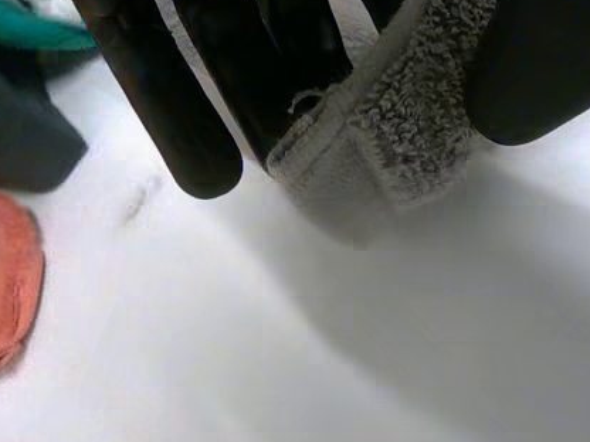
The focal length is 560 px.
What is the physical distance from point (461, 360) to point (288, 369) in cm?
9.5

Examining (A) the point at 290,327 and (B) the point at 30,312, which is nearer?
(A) the point at 290,327

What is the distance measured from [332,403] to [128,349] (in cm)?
13.6

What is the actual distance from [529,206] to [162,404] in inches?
9.38

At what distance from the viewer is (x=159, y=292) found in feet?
1.190

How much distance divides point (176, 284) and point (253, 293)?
0.054 meters

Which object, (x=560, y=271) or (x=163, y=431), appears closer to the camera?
(x=560, y=271)

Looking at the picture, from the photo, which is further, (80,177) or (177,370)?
(80,177)

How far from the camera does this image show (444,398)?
279mm

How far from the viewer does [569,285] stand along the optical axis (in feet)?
0.891

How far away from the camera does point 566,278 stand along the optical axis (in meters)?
0.273

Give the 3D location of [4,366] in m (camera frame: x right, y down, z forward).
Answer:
(-0.188, 0.094, 0.390)

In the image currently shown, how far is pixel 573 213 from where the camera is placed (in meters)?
0.281

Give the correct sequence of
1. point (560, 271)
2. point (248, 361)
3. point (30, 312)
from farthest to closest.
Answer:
point (30, 312), point (248, 361), point (560, 271)

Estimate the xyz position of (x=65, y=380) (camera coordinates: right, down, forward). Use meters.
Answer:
(-0.142, 0.099, 0.370)

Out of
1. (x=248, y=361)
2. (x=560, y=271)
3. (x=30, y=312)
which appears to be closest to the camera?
(x=560, y=271)

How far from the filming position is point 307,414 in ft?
0.999

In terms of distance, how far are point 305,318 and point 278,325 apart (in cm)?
1.7

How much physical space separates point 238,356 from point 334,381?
0.059m

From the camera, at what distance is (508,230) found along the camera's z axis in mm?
291

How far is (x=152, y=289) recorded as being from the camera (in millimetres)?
365

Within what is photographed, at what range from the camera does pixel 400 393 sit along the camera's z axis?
0.947 feet

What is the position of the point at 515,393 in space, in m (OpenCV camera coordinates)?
(0.108, 0.085, 0.267)
